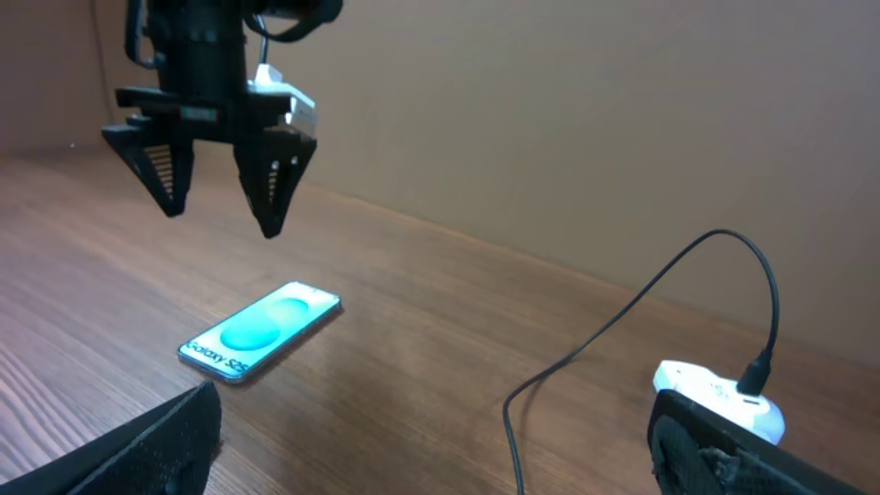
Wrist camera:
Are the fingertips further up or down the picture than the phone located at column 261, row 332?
down
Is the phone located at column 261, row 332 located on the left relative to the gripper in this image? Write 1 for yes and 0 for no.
1
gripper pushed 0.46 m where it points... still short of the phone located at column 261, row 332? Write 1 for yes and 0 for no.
0
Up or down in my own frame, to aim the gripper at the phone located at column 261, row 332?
down
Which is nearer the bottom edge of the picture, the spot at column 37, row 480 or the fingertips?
the spot at column 37, row 480
